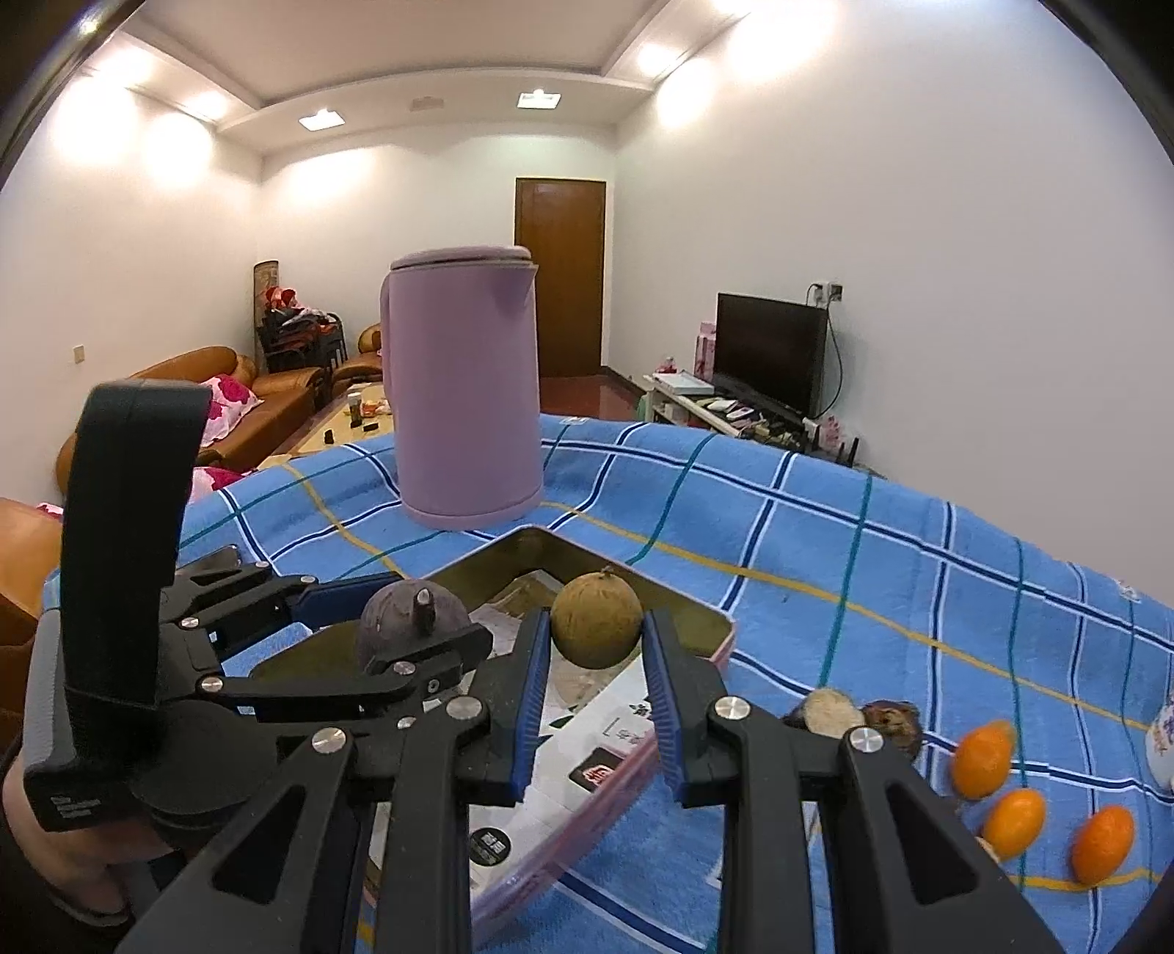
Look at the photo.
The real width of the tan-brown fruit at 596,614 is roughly 1.0in.
